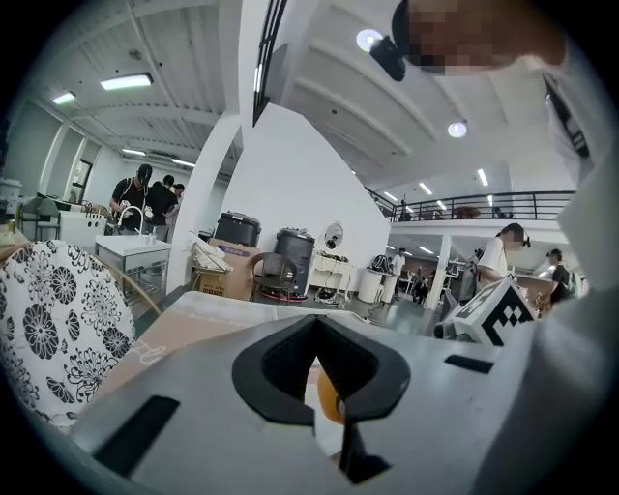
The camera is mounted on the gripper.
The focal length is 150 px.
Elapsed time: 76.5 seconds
Let me know the depth of the spot near [192, 325]. In centimetres, please. No need to be exact. Say it as you would aloud.
Twenty-five centimetres
What's the distance between the spot at [354, 211] and the spot near [192, 325]? In centimetres, please. No need to be exact. Say it as you would aloud.
Three hundred twenty-nine centimetres
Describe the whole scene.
A fisheye camera looks past dark gripper jaws into a large white room with ceiling lights and a railed upper level. A round item with a black-and-white floral pattern is on the left, and dark bins stand near the back wall. Several people are around the room, including one close to the camera at the top right.
Is distance camera to the spot at [362, 220] smaller than 620 centimetres? Return a boolean.
True
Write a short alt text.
A fisheye view past a dark gripper into a bright, white workshop-like room with several people.
At what distance from the camera does the spot at [293, 245] appear? In centimetres, please. No need to be exact. Say it as you would aloud.
One hundred ninety-seven centimetres
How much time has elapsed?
The elapsed time is 76.5 seconds.
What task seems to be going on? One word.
Grasping
